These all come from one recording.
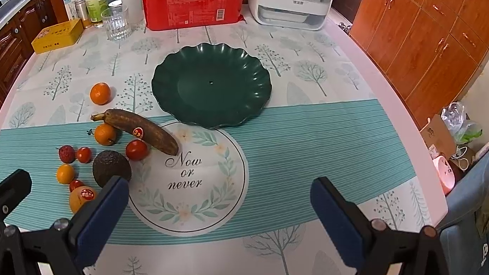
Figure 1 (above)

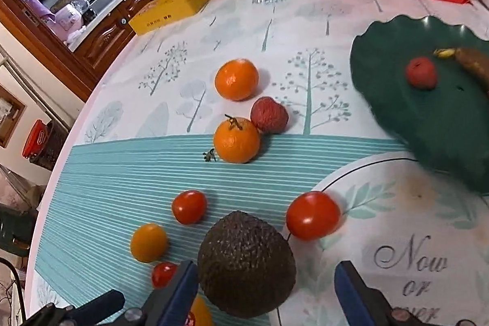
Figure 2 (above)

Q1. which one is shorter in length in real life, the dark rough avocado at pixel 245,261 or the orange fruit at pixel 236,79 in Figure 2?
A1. the orange fruit

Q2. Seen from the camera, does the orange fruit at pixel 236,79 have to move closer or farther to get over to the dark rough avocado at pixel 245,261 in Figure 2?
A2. closer

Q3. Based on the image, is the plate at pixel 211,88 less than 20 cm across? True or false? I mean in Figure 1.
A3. false

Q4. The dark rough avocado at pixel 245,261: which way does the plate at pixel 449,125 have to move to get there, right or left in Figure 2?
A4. left

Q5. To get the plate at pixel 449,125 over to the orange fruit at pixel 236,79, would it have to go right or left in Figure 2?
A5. left

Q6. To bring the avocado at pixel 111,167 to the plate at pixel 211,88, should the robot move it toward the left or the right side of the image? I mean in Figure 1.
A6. right

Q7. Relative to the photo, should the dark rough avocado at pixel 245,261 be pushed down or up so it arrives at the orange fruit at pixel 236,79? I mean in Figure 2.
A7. up

